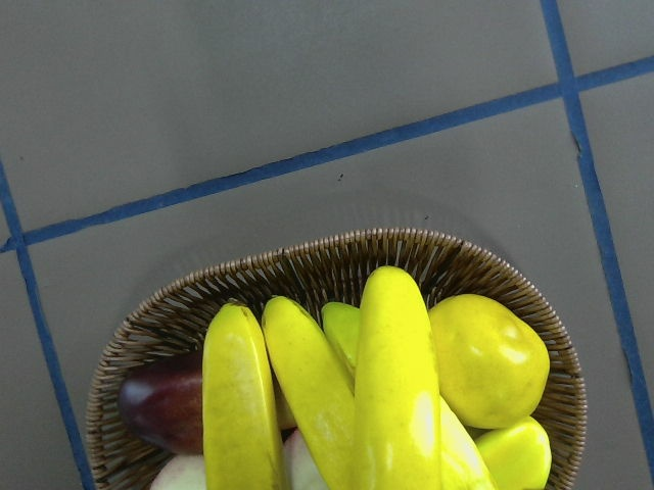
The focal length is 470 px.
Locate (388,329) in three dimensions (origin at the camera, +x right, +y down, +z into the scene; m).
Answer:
(0.031, 0.044, 0.243)

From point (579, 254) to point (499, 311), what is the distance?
0.089 metres

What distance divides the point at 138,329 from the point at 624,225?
0.326 m

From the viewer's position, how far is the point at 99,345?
1.145 feet

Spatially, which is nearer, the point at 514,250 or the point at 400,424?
the point at 400,424

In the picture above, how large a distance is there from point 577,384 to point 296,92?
25.7 centimetres

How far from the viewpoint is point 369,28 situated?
0.317m

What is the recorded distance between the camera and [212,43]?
32.7 cm

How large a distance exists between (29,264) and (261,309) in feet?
0.587

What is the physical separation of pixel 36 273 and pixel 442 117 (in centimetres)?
31.4

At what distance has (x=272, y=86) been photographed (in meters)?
0.325

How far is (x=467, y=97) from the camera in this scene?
12.41 inches

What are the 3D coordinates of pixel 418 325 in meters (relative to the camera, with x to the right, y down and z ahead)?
(0.047, 0.043, 0.249)

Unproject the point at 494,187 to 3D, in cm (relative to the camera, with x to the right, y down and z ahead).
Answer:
(11.2, -3.8, 31.8)

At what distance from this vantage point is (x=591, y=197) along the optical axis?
31.4cm

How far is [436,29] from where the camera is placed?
314mm

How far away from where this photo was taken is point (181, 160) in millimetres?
334

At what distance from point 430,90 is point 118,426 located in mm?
308

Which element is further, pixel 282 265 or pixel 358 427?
pixel 282 265

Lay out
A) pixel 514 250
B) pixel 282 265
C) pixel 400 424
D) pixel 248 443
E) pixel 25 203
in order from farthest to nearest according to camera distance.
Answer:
pixel 25 203, pixel 514 250, pixel 282 265, pixel 248 443, pixel 400 424

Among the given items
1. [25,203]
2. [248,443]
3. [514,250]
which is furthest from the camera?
[25,203]

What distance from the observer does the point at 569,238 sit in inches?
12.45

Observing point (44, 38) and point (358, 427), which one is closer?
point (358, 427)
